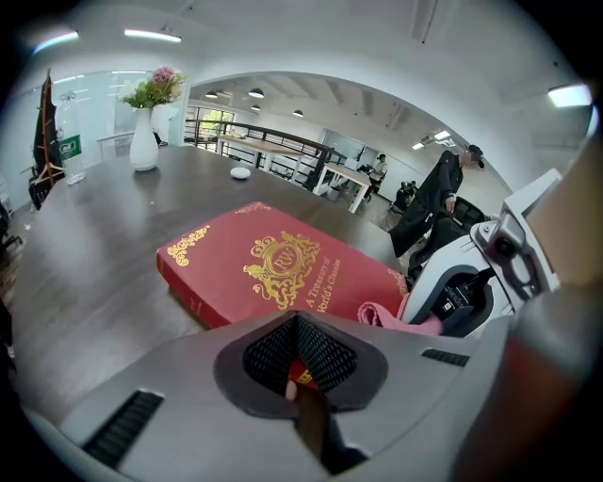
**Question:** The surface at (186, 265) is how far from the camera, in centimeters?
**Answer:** 10.3 cm.

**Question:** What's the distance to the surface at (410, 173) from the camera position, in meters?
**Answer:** 4.076 m.

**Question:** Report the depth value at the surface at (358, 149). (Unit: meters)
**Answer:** 4.185 m.

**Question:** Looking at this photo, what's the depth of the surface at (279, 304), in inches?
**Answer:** 4.4 in.

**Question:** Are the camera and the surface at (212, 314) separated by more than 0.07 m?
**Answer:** Yes.

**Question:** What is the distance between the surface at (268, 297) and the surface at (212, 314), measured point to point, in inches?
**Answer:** 1.8 in.

